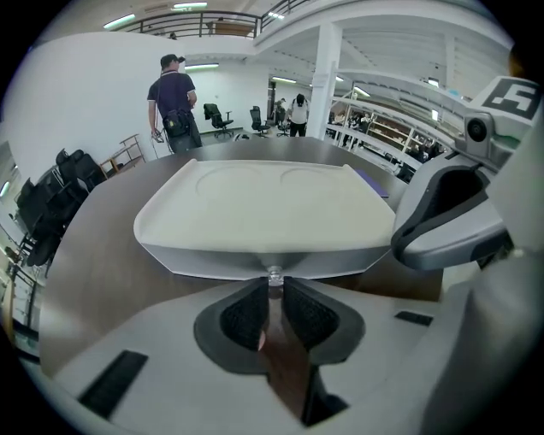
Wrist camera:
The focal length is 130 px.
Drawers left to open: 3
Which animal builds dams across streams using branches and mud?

The beaver

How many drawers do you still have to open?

There are 3 drawers left to open.

How much more remote from the camera is the surface at (x=183, y=149) than the surface at (x=279, y=197) (mm)?

The gap is 1021 mm.

Depth reading at the small shiny knob @ (x=274, y=274) (mm)?

I'd estimate 119 mm.

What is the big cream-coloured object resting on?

It is resting on the brown table.

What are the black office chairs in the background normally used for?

Sitting at a desk

Which of the surface at (x=275, y=163) and the surface at (x=292, y=159) is the camera farther from?

It's the surface at (x=292, y=159).

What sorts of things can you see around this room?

I can see a pale box-like object on a brown table, robot grippers, office chairs, a white pillar and a few people.

